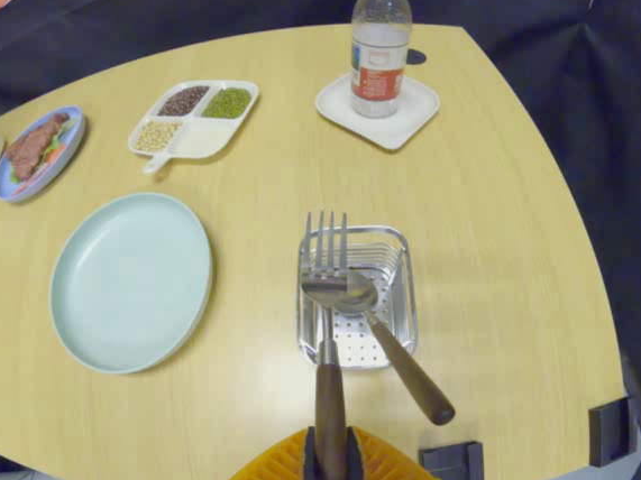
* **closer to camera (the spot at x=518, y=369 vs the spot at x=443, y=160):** the spot at x=518, y=369
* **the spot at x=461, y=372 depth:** 284 mm
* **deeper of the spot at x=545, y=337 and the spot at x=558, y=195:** the spot at x=558, y=195
